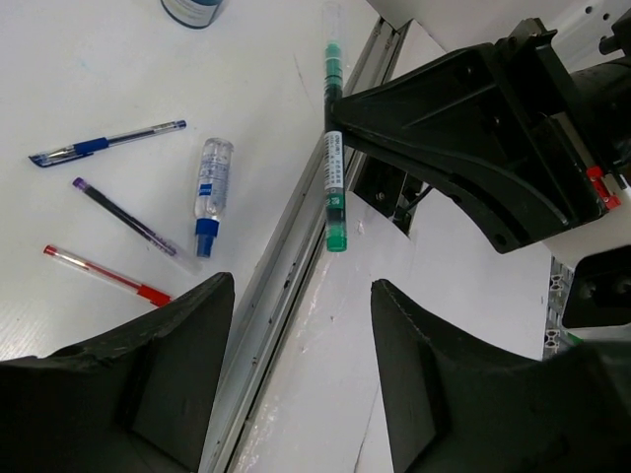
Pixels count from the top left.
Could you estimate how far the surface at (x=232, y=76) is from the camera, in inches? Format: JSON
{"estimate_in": 18.6}
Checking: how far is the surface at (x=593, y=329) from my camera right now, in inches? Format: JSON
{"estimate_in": 7.0}
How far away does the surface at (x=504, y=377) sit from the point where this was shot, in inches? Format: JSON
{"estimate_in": 1.7}
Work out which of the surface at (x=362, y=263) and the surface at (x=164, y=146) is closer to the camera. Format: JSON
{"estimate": "surface at (x=164, y=146)"}
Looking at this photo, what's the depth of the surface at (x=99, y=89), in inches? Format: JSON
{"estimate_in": 15.1}
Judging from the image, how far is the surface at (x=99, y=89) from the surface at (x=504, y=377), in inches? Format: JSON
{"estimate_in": 17.6}
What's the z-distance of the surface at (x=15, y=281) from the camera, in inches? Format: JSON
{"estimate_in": 12.5}
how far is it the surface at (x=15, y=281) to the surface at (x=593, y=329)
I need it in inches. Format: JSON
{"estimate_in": 15.8}
